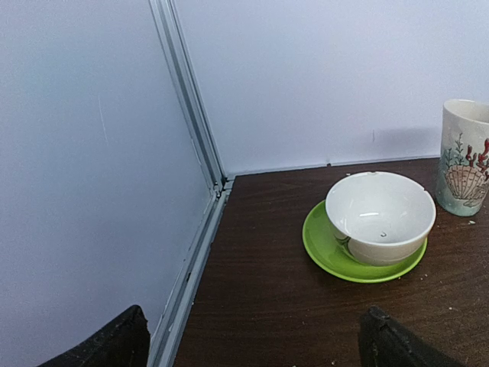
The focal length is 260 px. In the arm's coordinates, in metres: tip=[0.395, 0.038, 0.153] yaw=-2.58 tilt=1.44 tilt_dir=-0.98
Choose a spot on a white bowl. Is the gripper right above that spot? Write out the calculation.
White bowl: pixel (380, 213)
Spot straight below the gripper: below the image
Gap right in the image ≈ 0.133 m
Gap up in the image ≈ 0.175 m
Image right, in the arm's axes = (cos(yaw), sin(yaw)) = (cos(-2.58), sin(-2.58)) = (-0.846, -0.533)
Image up, in the arm's axes = (-sin(yaw), cos(yaw)) = (0.533, -0.846)
Move = gap right × image right + gap up × image up = 0.133 × (-0.846, -0.533) + 0.175 × (0.533, -0.846) = (-0.019, -0.219) m
New position = tip + move = (0.395, 0.038) + (-0.019, -0.219) = (0.376, -0.181) m
Distance to move = √((-0.019)² + (-0.219)²) = 0.220 m
Lined up (within 0.02 m)? 0.220 ≥ 0.02, so no
